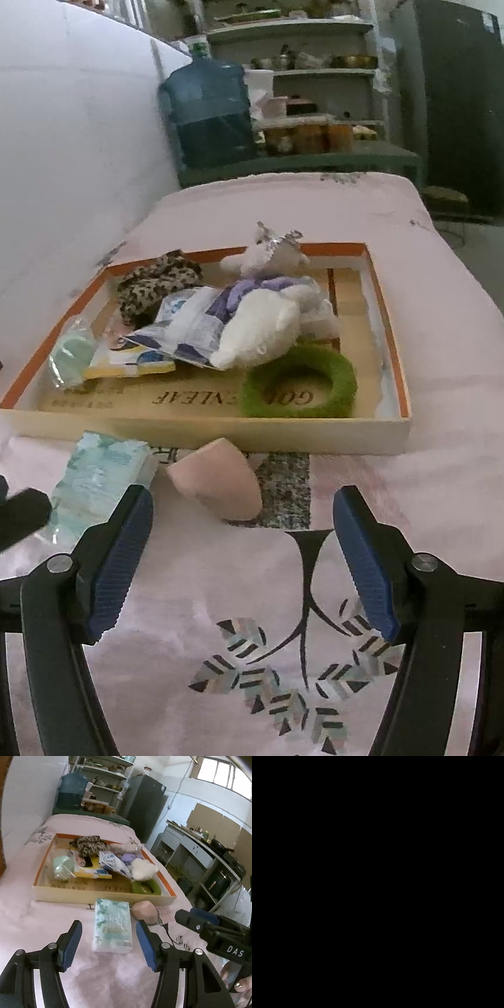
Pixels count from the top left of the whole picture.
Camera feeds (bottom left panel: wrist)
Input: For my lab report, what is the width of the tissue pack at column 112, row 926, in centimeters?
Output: Approximately 5.2 centimeters.
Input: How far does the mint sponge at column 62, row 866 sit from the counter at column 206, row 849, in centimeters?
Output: approx 134.3 centimeters
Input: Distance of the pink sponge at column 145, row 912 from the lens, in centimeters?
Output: Estimated at 19.0 centimeters.
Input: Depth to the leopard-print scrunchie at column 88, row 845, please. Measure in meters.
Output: Roughly 0.253 meters from the viewpoint.
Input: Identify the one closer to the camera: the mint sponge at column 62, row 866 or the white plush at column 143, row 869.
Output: The mint sponge is nearer.
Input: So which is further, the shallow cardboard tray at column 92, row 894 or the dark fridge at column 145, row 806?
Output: My answer is the dark fridge.
